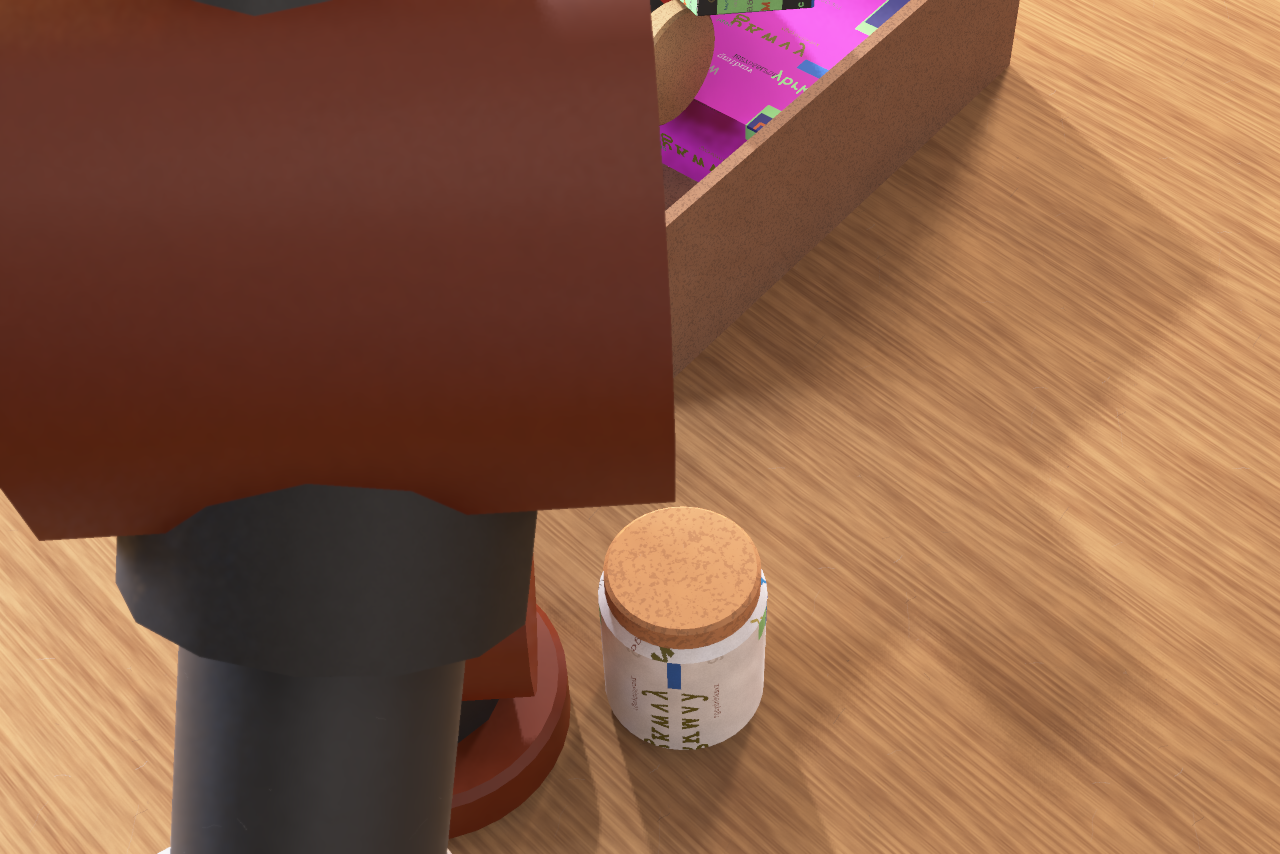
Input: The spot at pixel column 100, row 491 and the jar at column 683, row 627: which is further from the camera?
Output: the jar at column 683, row 627
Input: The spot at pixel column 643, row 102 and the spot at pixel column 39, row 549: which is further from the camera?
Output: the spot at pixel column 39, row 549
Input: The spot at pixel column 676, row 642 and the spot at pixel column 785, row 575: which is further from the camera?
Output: the spot at pixel column 785, row 575
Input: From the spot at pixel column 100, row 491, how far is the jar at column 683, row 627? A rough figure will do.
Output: 0.51 m
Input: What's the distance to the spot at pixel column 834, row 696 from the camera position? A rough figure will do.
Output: 0.90 m
